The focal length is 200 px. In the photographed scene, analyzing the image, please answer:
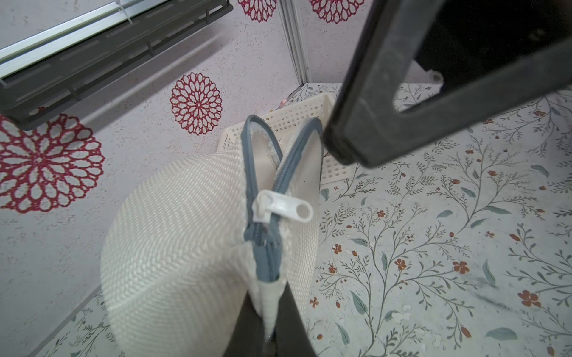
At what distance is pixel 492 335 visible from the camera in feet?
0.787

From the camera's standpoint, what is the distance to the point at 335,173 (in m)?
0.448

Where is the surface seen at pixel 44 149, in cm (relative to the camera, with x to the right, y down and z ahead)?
(-46.7, -5.2, 40.9)

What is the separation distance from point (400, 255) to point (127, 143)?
0.633 meters

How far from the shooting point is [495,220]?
31.3cm

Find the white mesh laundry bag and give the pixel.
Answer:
[185, 232]

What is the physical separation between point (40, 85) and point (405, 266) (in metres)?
0.628

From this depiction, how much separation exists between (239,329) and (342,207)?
385 mm

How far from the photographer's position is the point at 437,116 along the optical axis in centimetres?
5.4

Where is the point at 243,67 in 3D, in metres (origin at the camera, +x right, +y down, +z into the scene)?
(-0.097, -0.342, 0.671)

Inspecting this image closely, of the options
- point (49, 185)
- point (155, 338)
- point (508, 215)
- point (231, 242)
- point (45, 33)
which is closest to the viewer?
point (231, 242)

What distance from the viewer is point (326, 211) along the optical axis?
16.54 inches

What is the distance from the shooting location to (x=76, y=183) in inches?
18.02

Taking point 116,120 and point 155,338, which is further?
point 116,120

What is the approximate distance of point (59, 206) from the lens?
447 mm

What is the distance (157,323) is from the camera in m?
0.106

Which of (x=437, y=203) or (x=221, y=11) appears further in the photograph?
(x=221, y=11)

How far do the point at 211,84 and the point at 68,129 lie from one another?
355 millimetres
